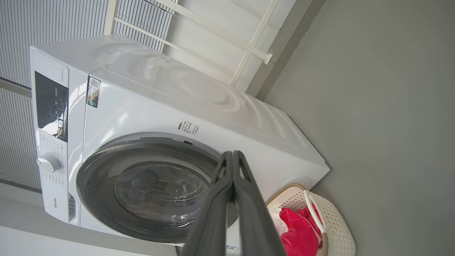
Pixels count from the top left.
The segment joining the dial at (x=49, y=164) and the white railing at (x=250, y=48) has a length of one thousand sixty-six millimetres.
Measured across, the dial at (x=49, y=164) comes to fifty-five millimetres.
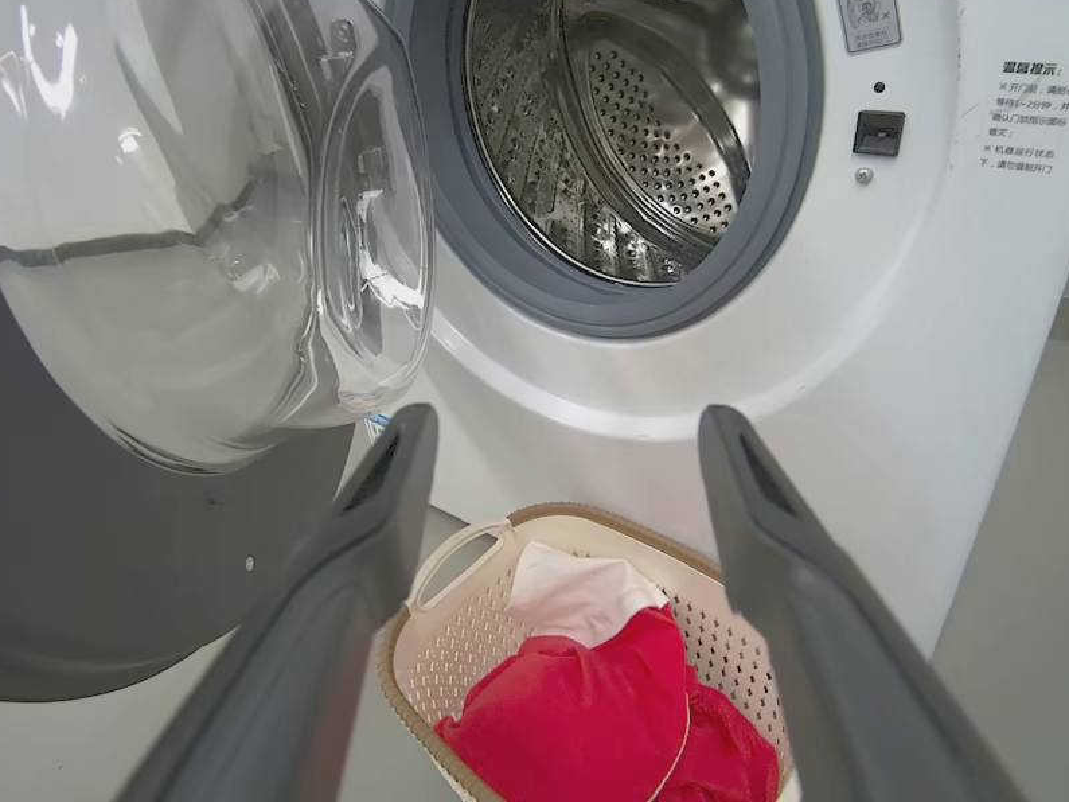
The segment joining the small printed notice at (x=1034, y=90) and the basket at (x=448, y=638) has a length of five hundred eight millimetres.
